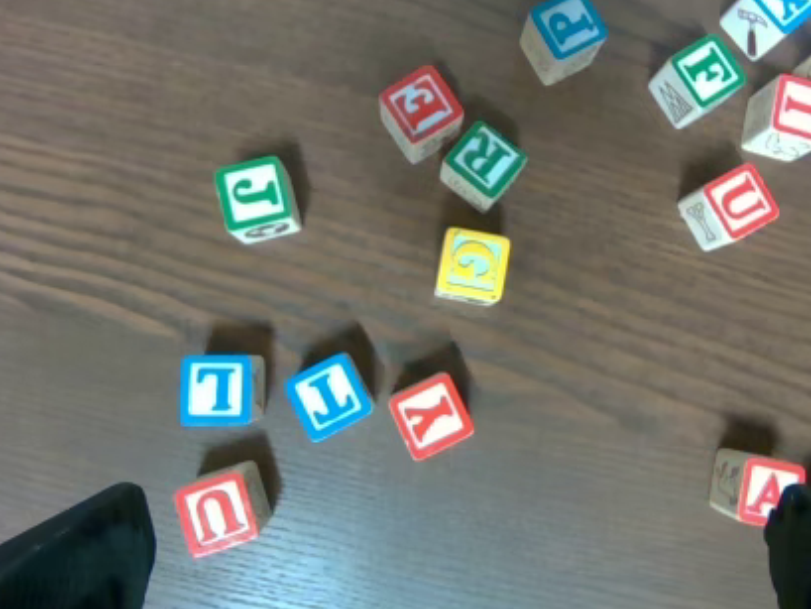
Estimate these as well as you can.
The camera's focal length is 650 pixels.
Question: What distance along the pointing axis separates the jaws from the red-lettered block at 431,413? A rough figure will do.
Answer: 16 centimeters

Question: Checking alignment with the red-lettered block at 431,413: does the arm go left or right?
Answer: left

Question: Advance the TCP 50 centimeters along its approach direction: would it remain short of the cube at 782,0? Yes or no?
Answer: no

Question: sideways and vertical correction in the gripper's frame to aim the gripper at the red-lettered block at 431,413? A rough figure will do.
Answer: left: 1 centimeter and down: 10 centimeters

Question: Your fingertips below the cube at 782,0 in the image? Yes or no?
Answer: yes

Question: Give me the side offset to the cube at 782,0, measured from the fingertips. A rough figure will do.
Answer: right: 16 centimeters

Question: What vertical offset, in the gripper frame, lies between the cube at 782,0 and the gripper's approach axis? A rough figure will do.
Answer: up: 6 centimeters

